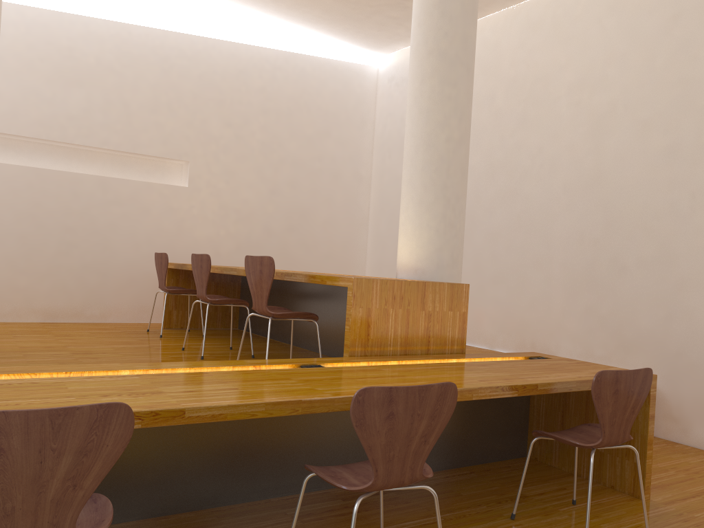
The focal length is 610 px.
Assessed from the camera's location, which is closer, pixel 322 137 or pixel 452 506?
pixel 452 506

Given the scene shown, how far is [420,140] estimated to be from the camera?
3.84 metres

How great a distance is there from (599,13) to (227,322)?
13.8 ft

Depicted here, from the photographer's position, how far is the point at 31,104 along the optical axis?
17.7 feet

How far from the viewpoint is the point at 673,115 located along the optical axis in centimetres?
426

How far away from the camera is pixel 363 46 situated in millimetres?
7022

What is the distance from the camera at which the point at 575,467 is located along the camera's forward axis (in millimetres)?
2784

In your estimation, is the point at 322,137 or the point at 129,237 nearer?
the point at 129,237

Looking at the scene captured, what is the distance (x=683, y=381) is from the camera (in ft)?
13.4

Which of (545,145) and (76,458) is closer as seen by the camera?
(76,458)

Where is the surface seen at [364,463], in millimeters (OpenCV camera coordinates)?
(43, 670, 2051)

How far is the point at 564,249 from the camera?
4.96 m

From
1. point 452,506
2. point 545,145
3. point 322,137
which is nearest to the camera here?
point 452,506

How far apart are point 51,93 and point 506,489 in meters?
5.02

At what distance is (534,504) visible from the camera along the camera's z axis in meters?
2.79

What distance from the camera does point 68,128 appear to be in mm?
5565

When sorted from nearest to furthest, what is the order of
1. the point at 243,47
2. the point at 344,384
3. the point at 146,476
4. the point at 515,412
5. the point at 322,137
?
the point at 344,384
the point at 146,476
the point at 515,412
the point at 243,47
the point at 322,137

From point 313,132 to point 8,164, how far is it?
122 inches

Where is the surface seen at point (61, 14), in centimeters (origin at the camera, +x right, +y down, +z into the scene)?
(-263, -225, 551)

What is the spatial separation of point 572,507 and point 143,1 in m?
5.79

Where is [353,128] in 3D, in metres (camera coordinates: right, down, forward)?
(0.02, -1.61, 7.23)

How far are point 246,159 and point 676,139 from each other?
408cm

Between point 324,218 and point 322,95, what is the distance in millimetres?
1415
